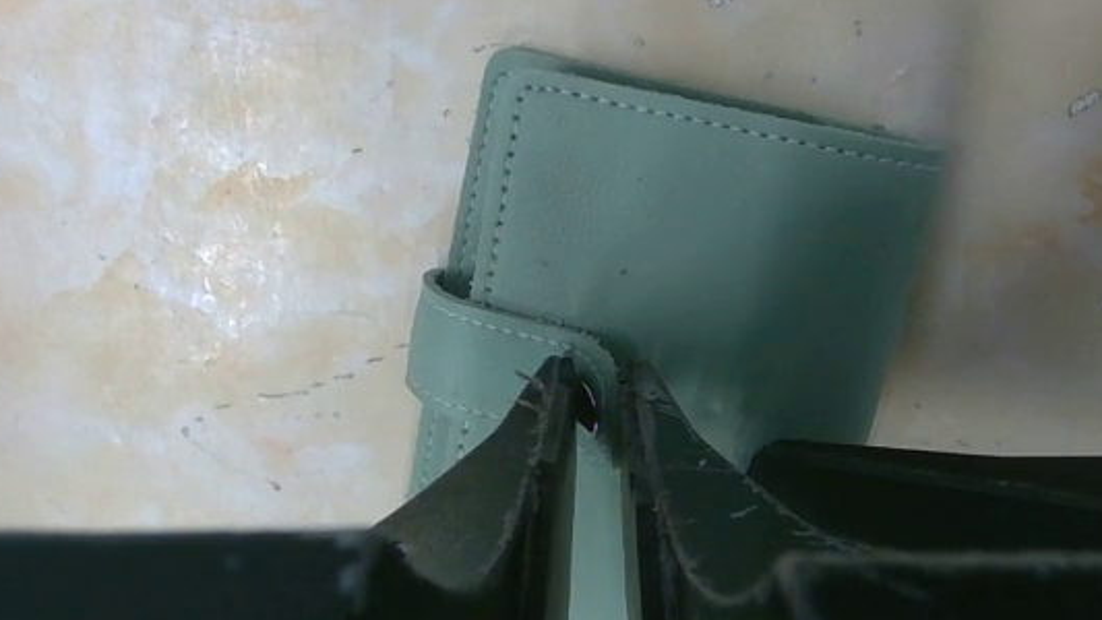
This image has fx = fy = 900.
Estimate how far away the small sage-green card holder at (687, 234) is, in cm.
15.8
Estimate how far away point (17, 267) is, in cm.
17.6
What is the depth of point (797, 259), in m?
0.15
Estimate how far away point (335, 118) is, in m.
0.16
